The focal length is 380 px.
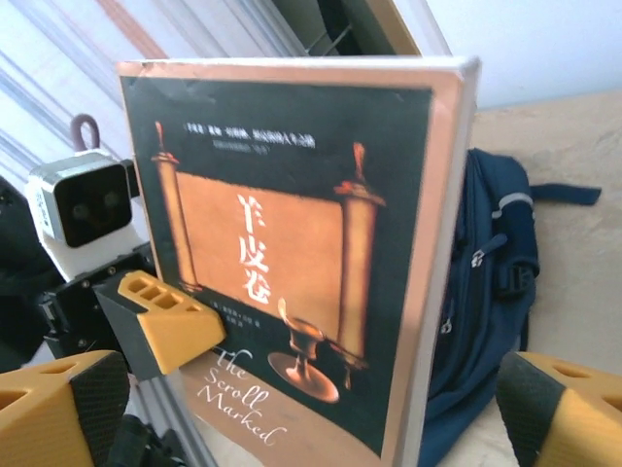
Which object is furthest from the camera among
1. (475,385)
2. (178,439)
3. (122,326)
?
(178,439)

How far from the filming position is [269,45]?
855mm

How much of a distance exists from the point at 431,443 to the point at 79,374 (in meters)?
0.354

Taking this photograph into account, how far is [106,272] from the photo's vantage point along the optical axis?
20.2cm

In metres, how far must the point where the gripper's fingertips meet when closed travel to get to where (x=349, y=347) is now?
0.039

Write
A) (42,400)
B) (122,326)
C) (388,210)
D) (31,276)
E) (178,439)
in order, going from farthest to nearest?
(178,439)
(31,276)
(122,326)
(388,210)
(42,400)

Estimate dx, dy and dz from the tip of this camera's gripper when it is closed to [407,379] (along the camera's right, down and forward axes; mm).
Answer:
(29, 11, 27)

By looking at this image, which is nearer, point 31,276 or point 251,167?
point 251,167

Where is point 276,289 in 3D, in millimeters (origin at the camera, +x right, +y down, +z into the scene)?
(-14, 21, 142)

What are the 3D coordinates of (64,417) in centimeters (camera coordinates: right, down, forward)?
(-4.8, 3.6, 7.3)

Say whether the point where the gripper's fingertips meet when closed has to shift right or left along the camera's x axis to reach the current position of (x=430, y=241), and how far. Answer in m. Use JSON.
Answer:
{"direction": "right", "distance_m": 0.030}

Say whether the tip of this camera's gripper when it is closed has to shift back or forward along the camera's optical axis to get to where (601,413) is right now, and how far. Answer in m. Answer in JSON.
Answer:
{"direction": "back", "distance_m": 0.031}

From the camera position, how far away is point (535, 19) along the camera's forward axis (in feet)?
1.887

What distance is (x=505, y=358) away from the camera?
0.092 metres

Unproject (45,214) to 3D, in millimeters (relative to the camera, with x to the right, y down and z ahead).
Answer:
(-128, -9, 179)

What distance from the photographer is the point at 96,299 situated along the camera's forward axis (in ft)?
0.648

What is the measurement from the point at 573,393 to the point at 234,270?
4.56 inches

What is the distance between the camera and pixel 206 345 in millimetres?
169

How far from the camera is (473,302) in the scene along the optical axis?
39.1 cm

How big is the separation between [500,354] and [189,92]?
1.146 ft

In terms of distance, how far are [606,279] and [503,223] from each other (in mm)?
109

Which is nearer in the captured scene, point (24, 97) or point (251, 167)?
point (251, 167)

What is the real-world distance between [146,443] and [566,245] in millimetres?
560

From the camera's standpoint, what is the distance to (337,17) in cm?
257.7

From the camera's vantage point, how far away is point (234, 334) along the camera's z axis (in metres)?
0.167

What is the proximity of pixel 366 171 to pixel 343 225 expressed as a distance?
1.9 cm

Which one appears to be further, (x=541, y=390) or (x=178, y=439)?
(x=178, y=439)
